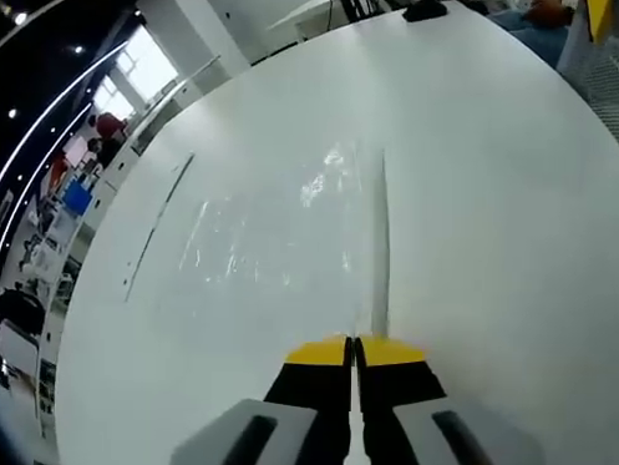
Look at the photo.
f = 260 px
Prompt: Depth reading at the zip bag at pixel <318, 231> in cm? Roughly is fine.
Response: 20 cm

Prompt: Which is farther away in this picture, the spot at <207, 249> or the spot at <229, 36>?
Response: the spot at <229, 36>

Prompt: What's the 3D distance the spot at <329, 332> to the zip bag at pixel <318, 231> in cm? Roughly is fine.
Response: 8 cm

Prompt: Need the closer of the spot at <348, 277> and the spot at <160, 45> to the camera.
Response: the spot at <348, 277>

Prompt: What is the distance between the camera and the spot at <316, 117> in cm? Roughly is fine.
Response: 31 cm

